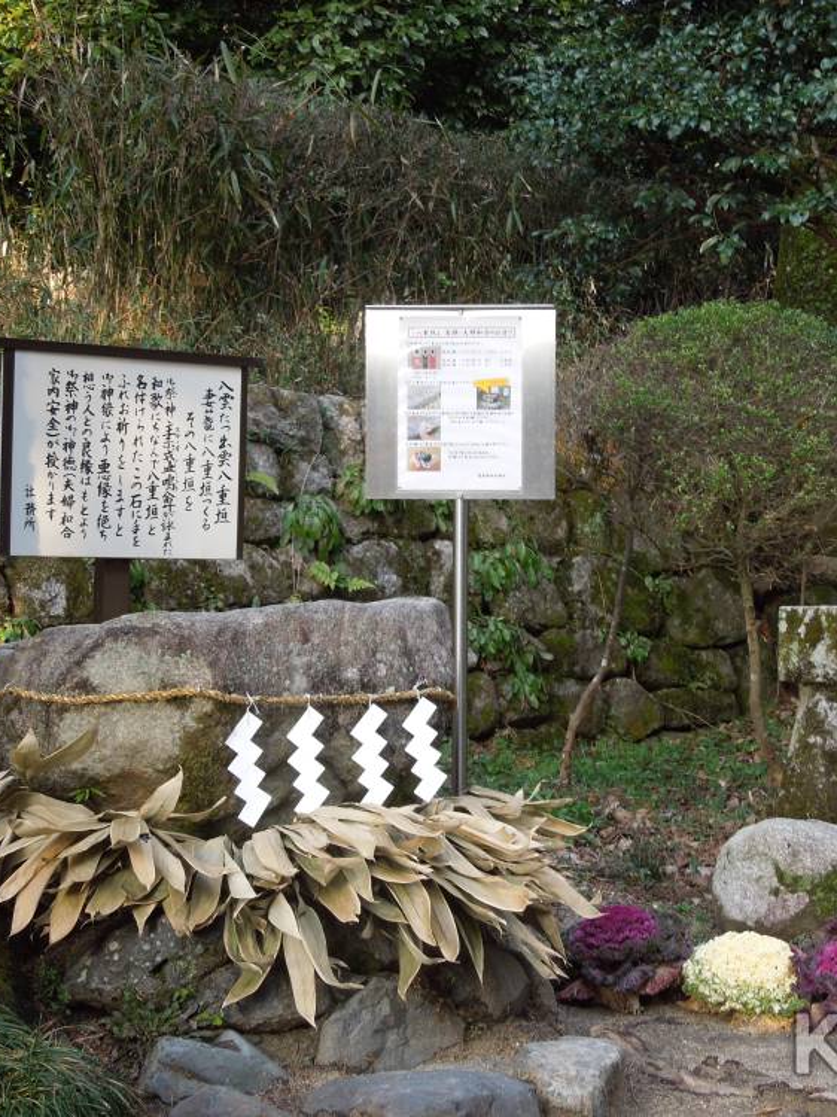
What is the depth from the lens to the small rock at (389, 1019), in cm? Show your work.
Edges: (318, 1027), (464, 1026)
Actual span parallel to the image plane ≈ 39.2 cm
Apparent span = √((464 - 318)² + (1027 - 1026)²) = 146 px
Focal length ≈ 1400 px
Distance from the camera = focal length · actual span / apparent span = 1400 · 39.2 / 146 = 375.9 cm
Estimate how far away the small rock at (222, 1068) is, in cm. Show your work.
Edges: (139, 1088), (282, 1069)
Actual span parallel to the image plane ≈ 36.0 cm
Apparent span = √((282 - 139)² + (1088 - 1069)²) = 144 px
Distance from the camera = focal length · actual span / apparent span = 1400 · 36.0 / 144 = 350.0 cm
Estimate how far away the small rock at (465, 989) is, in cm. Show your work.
Edges: (448, 1003), (526, 967)
Actual span parallel to the image plane ≈ 24.3 cm
Apparent span = √((526 - 448)² + (1003 - 967)²) = 86 px
Distance from the camera = focal length · actual span / apparent span = 1400 · 24.3 / 86 = 395.6 cm
